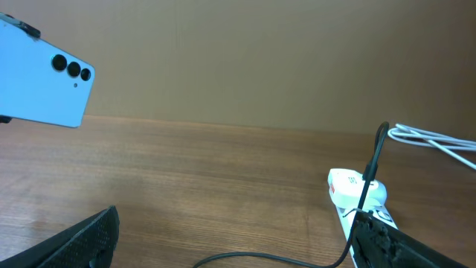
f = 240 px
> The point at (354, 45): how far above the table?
Around 209 millimetres
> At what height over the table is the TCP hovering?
Around 187 millimetres
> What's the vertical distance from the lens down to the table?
Around 260 millimetres
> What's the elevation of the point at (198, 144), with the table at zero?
Around 0 millimetres
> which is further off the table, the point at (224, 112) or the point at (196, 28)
The point at (196, 28)
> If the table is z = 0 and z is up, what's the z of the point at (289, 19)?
Around 257 millimetres
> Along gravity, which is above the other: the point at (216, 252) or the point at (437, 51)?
The point at (437, 51)
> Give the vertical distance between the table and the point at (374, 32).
Around 237 millimetres
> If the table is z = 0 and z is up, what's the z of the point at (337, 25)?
Around 249 millimetres
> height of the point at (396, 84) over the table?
Around 129 millimetres
